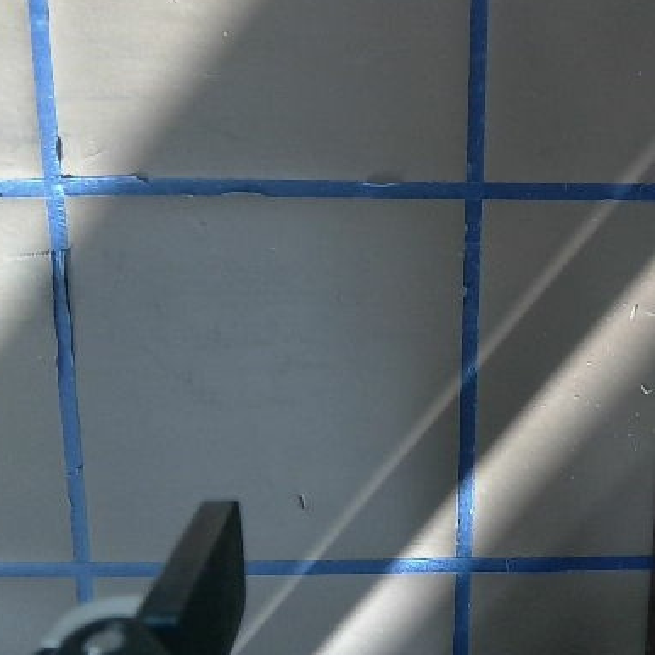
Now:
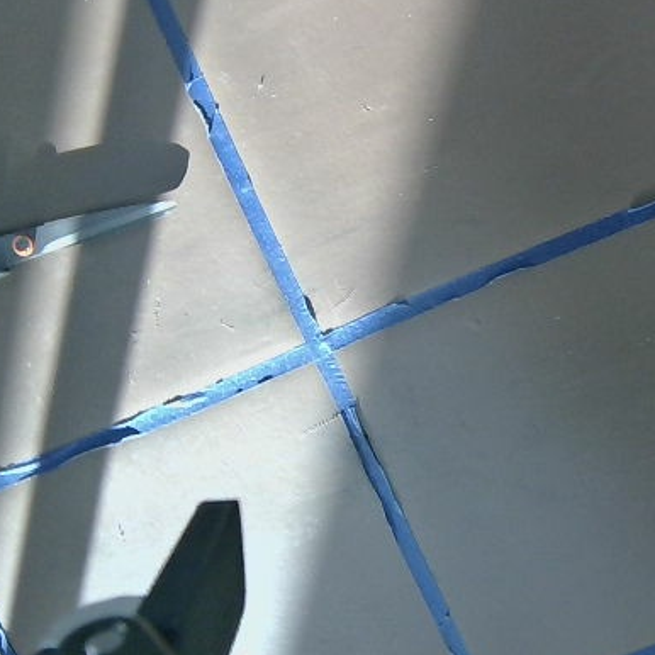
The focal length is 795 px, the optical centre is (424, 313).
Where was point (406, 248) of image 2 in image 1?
[163, 134]
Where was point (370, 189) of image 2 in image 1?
[151, 70]
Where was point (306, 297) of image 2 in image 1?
[59, 139]
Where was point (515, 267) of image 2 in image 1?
[251, 189]
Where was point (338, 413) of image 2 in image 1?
[49, 251]
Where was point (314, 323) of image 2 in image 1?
[58, 164]
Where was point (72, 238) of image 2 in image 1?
out of view
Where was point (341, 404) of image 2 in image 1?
[55, 245]
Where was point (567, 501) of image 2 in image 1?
[222, 408]
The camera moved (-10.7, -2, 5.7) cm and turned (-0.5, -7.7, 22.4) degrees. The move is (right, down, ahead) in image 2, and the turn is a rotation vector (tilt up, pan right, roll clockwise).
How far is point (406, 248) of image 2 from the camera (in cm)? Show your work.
In image 1: (163, 134)
Lens distortion: small
Corrected for the turn = (163, 134) rotated by (0.5, 7.7, -22.4) degrees = (227, 223)
Shift in x = 227 - 406 = -179 px
Pixels from centre = 227 - 424 = -197 px
Depth = (focal length × move right - pixels from centre × move ahead) / shift = (795 × (-10.7) - (-197) × 5.7) / (-179) = (-8506.5 - (-1122.9)) / (-179) = -7383.6 / (-179) = 41.2 cm
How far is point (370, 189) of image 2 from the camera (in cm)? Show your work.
In image 1: (151, 70)
Lens distortion: small
Corrected for the turn = (151, 70) rotated by (0.5, 7.7, -22.4) degrees = (194, 171)
Shift in x = 194 - 370 = -176 px
Pixels from centre = 194 - 424 = -230 px
Depth = (focal length × move right - pixels from centre × move ahead) / shift = (795 × (-10.7) - (-230) × 5.7) / (-176) = (-8506.5 - (-1311)) / (-176) = -7195.5 / (-176) = 40.9 cm
